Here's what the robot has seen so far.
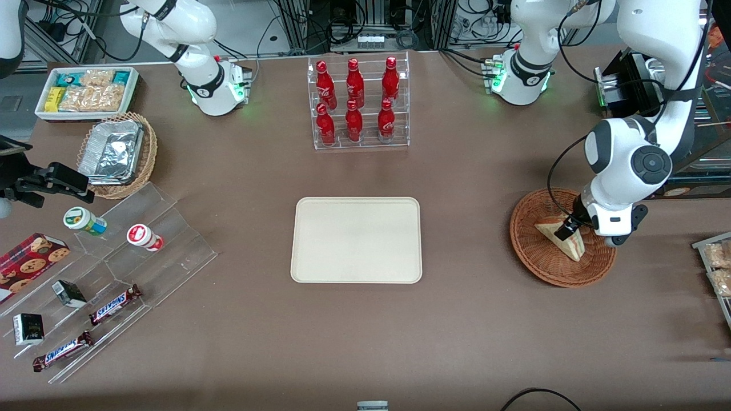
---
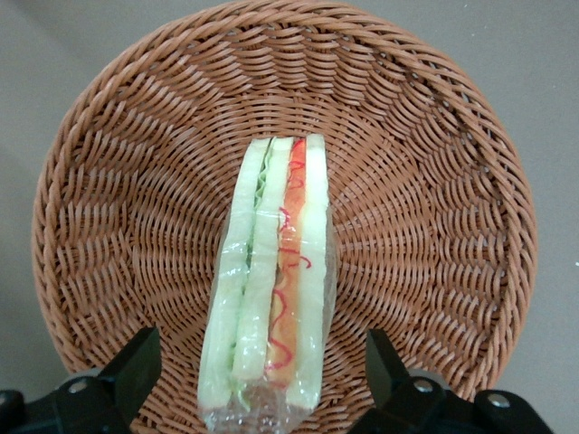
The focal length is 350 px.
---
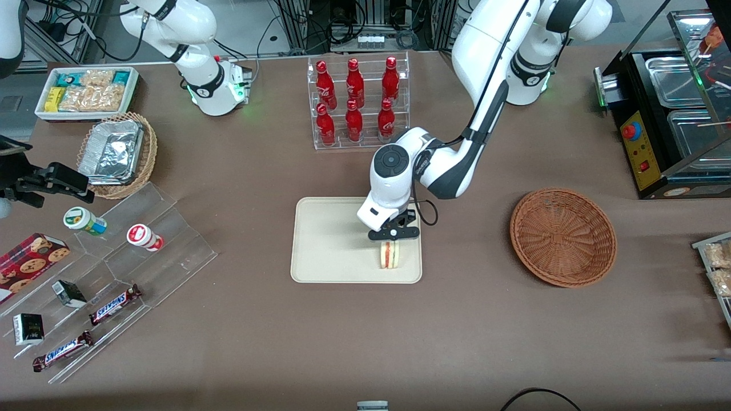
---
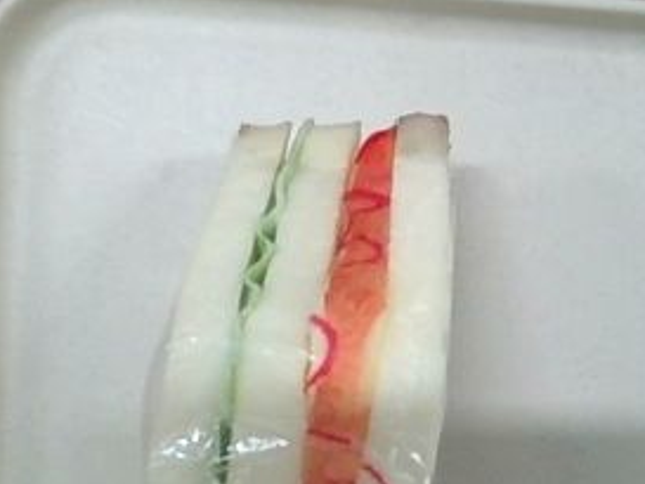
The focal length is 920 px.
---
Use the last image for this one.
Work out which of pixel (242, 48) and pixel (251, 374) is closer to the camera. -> pixel (251, 374)
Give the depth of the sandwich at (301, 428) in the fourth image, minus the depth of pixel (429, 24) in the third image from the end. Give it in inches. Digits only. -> -3.7
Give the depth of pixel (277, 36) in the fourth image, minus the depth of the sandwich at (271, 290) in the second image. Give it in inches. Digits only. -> 3.2
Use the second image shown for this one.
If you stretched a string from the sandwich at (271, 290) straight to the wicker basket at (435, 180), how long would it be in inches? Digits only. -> 5.5
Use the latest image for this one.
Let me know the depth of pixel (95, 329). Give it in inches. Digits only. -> 9.1
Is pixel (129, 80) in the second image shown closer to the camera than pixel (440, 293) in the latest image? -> no
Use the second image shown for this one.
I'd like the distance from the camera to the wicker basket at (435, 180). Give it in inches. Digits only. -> 8.9
